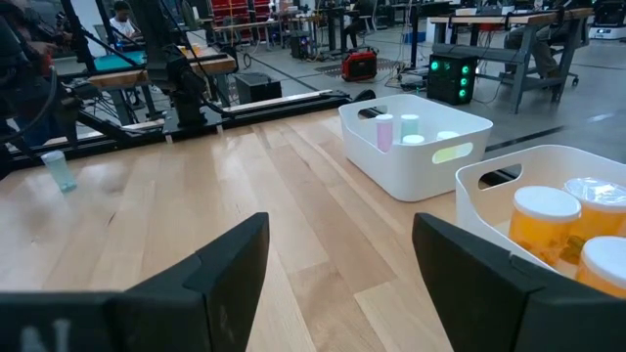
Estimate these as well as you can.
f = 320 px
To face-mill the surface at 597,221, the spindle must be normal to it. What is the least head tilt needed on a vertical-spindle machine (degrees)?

82

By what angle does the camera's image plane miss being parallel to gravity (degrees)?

28

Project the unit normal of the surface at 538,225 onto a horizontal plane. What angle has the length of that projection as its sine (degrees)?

90

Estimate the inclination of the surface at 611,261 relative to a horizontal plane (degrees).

3

